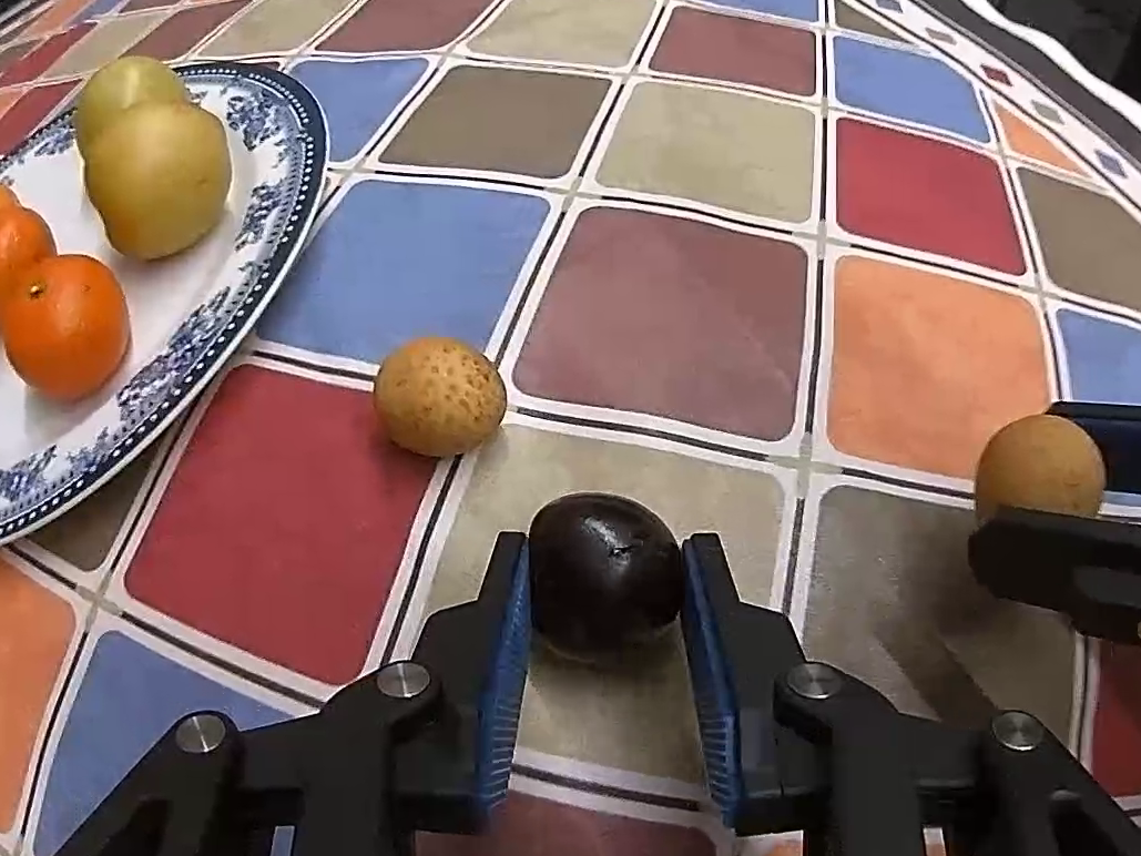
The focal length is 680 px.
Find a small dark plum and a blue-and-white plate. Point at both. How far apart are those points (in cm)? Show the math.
Small dark plum: at (604, 566), depth ≈ 10.9 cm
Blue-and-white plate: at (26, 456), depth ≈ 13.7 cm
Difference in the image plane ≈ 16.0 cm
Depth difference = 13.7 - 10.9 = 2.8 cm
Distance = √(difference in the image plane² + depth difference²) = √(16.0² + 2.8²) = 16.2 cm
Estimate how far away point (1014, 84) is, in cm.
26.2
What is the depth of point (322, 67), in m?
0.248
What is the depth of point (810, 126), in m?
0.224
